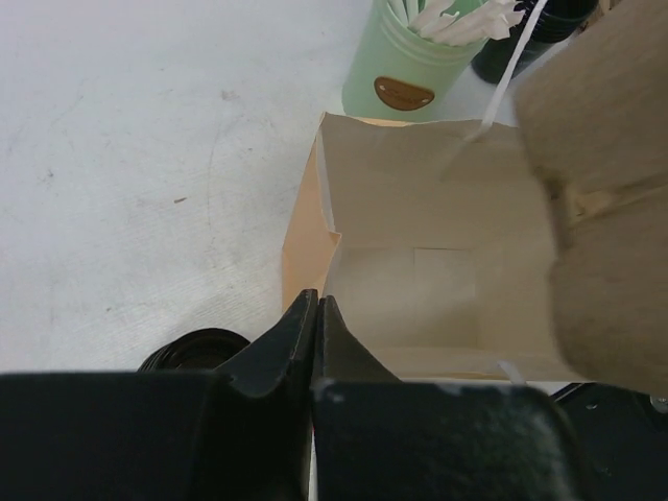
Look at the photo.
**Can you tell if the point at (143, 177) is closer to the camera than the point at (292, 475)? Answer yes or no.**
No

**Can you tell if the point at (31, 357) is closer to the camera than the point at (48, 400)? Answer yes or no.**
No

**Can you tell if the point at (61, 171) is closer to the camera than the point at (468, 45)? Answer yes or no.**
No

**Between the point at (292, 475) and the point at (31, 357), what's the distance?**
Approximately 39.0 cm

